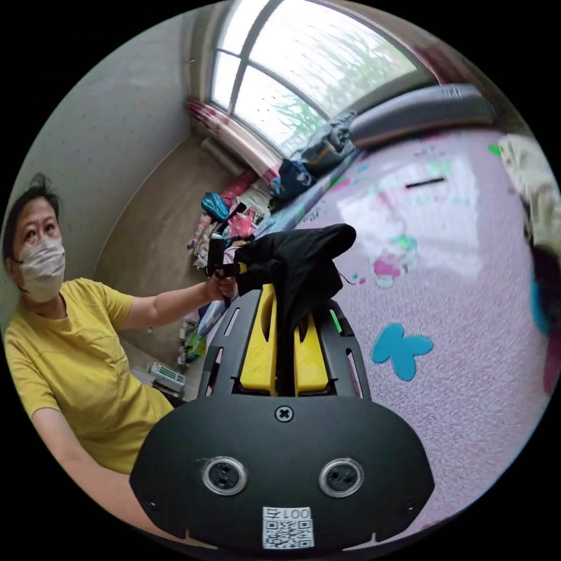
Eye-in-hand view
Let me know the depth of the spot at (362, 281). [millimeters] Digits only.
333

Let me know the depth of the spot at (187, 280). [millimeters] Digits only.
2545

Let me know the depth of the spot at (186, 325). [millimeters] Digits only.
2566

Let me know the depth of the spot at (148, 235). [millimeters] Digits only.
2205

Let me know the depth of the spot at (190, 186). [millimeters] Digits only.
2247

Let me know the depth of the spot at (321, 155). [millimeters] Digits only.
870

